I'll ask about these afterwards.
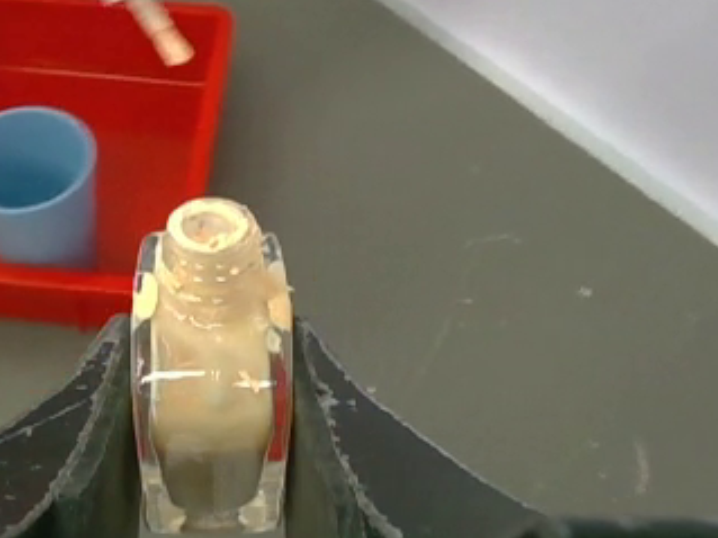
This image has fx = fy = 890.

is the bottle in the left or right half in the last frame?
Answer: Left.
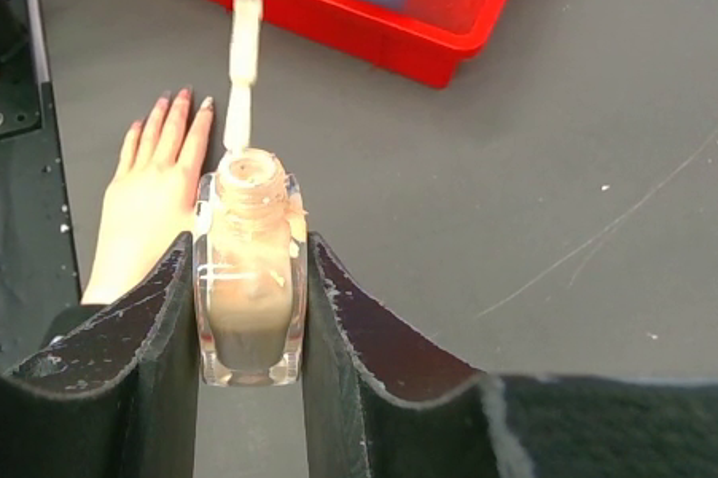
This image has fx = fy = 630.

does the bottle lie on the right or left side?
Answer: Left.
